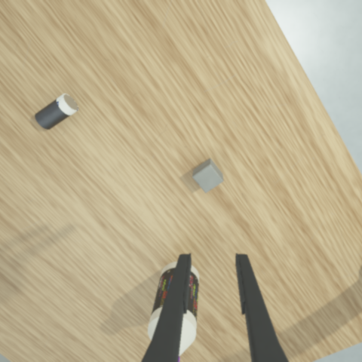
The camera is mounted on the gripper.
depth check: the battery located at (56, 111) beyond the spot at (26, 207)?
No

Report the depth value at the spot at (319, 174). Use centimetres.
39.2

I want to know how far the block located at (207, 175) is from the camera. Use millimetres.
379

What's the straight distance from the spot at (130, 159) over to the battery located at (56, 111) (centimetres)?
11.3

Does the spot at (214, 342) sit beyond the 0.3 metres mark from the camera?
Yes

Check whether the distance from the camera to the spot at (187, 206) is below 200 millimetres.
No

